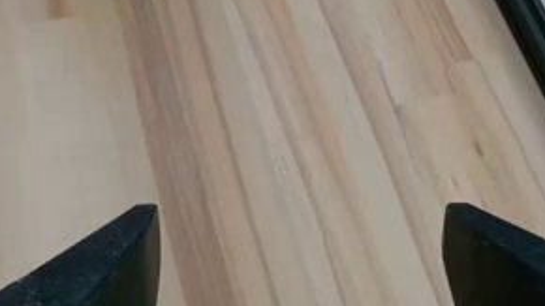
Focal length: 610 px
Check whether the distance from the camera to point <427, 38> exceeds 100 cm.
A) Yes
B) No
B)
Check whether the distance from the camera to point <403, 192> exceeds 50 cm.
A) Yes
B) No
B)
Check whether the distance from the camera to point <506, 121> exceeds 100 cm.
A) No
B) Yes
A)
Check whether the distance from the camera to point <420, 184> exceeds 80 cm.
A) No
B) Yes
A)
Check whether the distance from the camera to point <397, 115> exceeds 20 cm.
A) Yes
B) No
A)
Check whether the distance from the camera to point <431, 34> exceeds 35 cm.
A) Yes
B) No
A)
